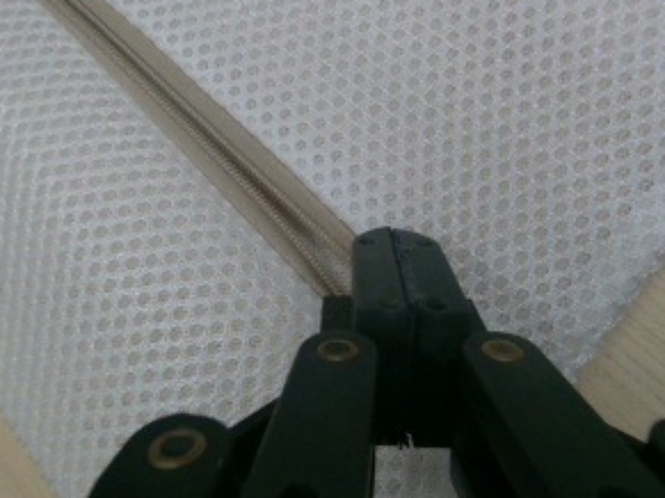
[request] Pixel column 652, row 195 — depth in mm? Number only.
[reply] 103
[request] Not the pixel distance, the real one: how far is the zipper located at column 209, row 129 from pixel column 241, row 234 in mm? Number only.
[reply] 26
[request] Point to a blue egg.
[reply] not in view
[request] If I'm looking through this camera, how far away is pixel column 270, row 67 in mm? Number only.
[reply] 119
